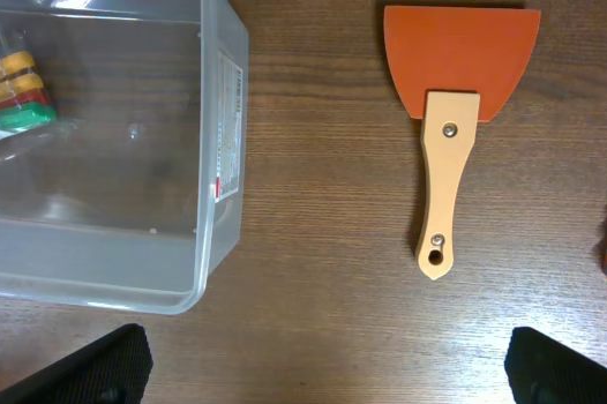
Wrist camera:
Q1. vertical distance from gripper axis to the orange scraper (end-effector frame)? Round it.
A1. up 6 centimeters

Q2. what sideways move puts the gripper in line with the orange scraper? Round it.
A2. right 9 centimeters

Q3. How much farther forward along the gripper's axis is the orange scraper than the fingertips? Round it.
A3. 19 centimeters

